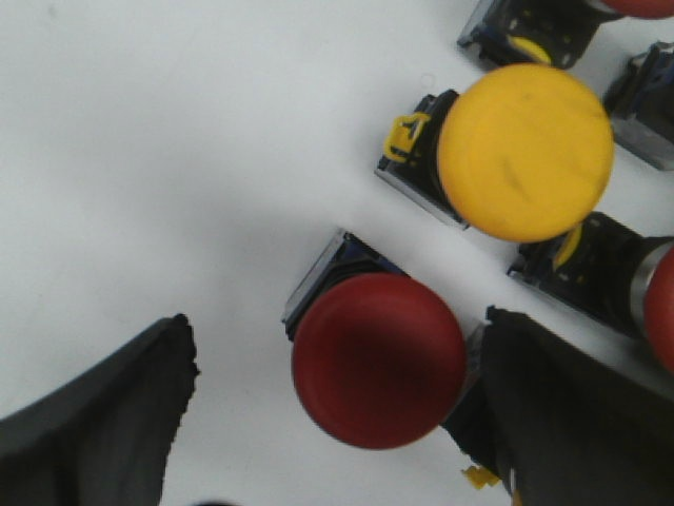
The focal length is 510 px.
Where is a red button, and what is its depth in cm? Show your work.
Location: (380, 350)
Edge pixels: (378, 273), (378, 448)
Span in the image = 448 - 273 = 175 px
Actual span ≈ 3.8 cm
Depth = focal length · actual span / span in the image = 510 · 3.8 / 175 = 11.1 cm
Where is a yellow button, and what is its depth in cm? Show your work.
Location: (524, 147)
Edge pixels: (483, 230), (568, 74)
Span in the image = √((568 - 483)² + (230 - 74)²) = 178 px
Actual span ≈ 3.7 cm
Depth = focal length · actual span / span in the image = 510 · 3.7 / 178 = 10.6 cm
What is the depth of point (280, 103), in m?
0.178
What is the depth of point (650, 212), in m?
0.194
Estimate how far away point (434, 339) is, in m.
0.111
